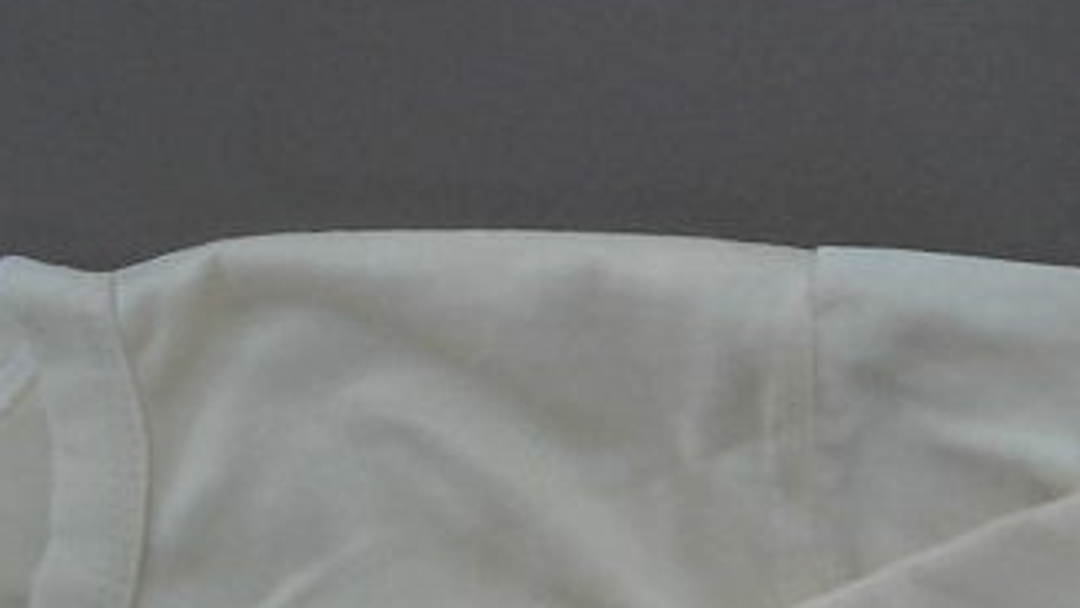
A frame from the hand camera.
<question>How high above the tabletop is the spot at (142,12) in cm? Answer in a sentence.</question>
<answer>It's 0.0 centimetres up.</answer>
